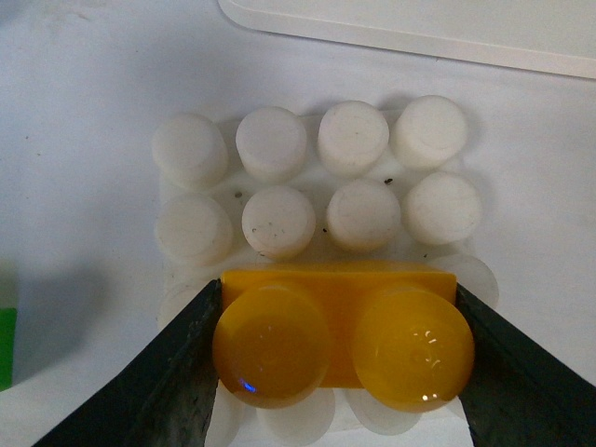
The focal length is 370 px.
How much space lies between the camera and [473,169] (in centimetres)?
16.7

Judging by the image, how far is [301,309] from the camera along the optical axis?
79 mm

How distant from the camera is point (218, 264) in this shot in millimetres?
139

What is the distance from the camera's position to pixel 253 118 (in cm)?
14.0

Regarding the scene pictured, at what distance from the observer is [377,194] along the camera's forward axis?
13.8 cm

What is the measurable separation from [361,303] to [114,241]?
109 millimetres

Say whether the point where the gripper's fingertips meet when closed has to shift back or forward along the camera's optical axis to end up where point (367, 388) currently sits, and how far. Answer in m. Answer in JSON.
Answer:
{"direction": "back", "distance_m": 0.022}

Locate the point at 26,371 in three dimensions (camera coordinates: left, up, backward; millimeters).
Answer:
(103, -54, -140)

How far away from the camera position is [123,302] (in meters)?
0.15

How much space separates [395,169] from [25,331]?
0.530 feet

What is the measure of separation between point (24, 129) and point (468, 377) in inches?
7.37

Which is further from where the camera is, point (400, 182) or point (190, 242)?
point (400, 182)

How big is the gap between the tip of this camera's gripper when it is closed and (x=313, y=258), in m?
0.04

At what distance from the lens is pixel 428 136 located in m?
0.14

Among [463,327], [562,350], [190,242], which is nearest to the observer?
[463,327]

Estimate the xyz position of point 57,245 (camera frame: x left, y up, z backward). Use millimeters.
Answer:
(97, -7, -149)

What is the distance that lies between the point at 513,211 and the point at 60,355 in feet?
0.65

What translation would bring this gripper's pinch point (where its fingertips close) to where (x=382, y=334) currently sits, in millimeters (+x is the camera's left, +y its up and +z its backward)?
(-7, -4, 25)

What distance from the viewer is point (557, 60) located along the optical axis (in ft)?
0.54

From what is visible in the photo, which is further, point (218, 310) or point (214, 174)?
point (214, 174)

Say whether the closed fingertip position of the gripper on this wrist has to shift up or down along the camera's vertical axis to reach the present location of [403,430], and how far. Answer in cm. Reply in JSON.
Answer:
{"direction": "down", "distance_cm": 4.9}

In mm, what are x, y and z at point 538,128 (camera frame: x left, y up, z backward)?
(-113, 47, -173)

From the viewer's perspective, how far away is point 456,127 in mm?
144

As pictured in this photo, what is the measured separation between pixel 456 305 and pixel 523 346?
0.02 metres

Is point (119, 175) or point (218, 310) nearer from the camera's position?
point (218, 310)

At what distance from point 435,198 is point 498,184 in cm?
4.8

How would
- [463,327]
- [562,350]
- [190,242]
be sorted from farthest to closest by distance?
[562,350] > [190,242] > [463,327]
